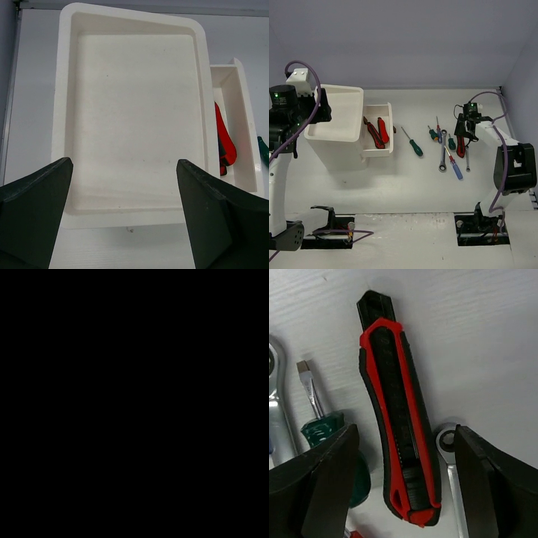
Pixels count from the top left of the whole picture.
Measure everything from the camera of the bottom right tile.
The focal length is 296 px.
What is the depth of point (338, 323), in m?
0.18
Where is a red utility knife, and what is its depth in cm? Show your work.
Position in the image: (399, 422)
Edge pixels: (375, 291), (420, 526)
Span in pixels = √((420 - 375)² + (526 - 291)²) = 239 px
Physical span ≈ 15.3 cm
Depth = focal length · physical span / span in pixels = 296 · 15.3 / 239 = 18.9 cm
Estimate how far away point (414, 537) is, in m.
0.22
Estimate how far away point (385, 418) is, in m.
0.17
